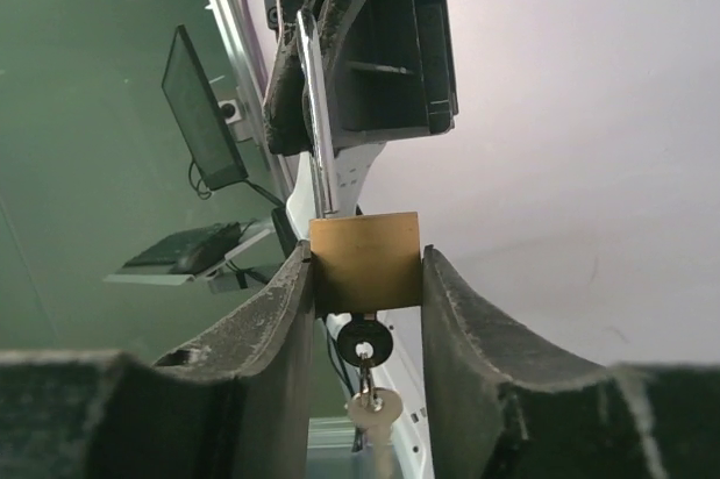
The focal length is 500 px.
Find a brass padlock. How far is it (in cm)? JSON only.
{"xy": [364, 245], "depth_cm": 13.5}
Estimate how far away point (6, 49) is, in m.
1.120
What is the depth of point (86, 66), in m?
1.061
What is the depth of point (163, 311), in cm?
119.0
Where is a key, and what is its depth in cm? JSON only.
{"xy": [375, 408], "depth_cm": 13.6}
